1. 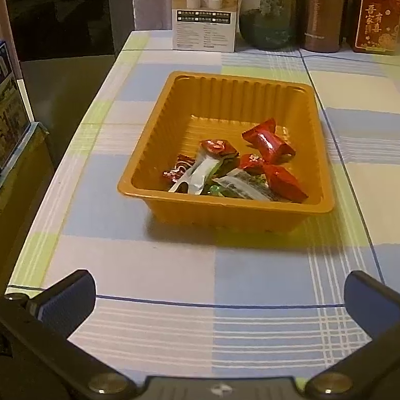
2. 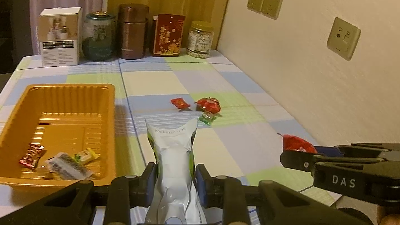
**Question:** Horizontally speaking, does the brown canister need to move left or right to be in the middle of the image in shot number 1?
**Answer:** left

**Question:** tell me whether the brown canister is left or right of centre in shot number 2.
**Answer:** left

